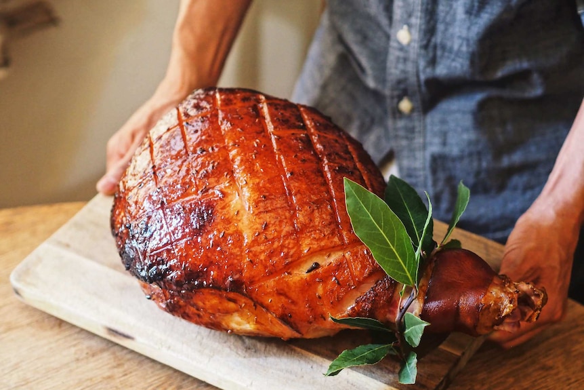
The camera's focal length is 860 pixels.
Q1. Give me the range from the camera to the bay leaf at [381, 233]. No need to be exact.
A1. From the lens, the bay leaf at [381, 233] is about 682 millimeters away.

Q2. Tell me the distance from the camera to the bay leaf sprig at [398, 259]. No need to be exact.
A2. The camera sees the bay leaf sprig at [398, 259] at a depth of 686 millimeters.

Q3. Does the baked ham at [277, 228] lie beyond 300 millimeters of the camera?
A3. yes

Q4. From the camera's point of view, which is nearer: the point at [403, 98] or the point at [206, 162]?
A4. Measured from the camera, the closer of the point at [403, 98] and the point at [206, 162] is the point at [206, 162].

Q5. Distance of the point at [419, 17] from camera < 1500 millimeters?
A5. yes

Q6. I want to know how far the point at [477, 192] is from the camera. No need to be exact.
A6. The distance from the camera to the point at [477, 192] is 1011 millimeters.

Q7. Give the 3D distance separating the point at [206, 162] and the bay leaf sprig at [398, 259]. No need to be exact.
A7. The Euclidean distance from the point at [206, 162] to the bay leaf sprig at [398, 259] measures 192 millimeters.

